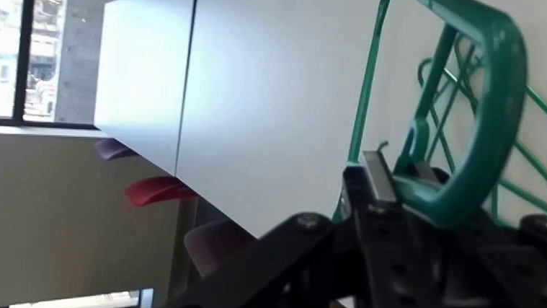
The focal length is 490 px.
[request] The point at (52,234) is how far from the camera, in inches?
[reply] 136.4 inches
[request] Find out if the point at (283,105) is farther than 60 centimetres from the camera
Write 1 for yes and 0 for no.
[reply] 1
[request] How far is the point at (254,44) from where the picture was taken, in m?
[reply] 1.298 metres
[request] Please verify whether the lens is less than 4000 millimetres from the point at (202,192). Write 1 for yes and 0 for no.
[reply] 1
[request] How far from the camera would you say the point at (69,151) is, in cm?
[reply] 334.2 centimetres
